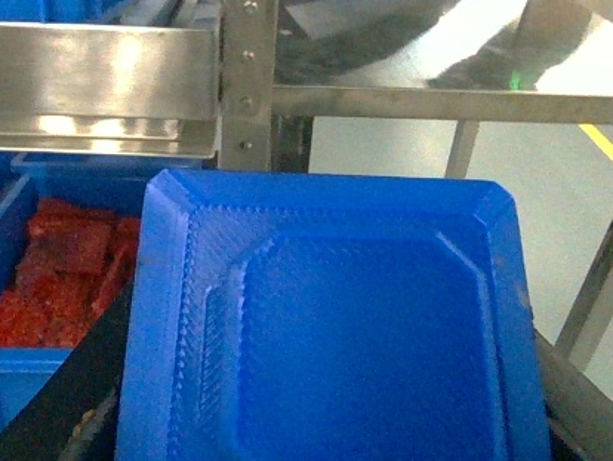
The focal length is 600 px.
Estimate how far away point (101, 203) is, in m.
1.101
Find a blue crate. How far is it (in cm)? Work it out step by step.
Pixel: (332, 332)
Edge pixels: (129, 332), (532, 332)
Size in the image = 532 − 129 = 403 px
Actual size ≈ 4.6 cm
Depth = focal length × actual size ÷ size in the image = 600 × 4.6 ÷ 403 = 6.8 cm
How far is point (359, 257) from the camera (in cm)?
6.5
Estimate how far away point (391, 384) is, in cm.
6.2
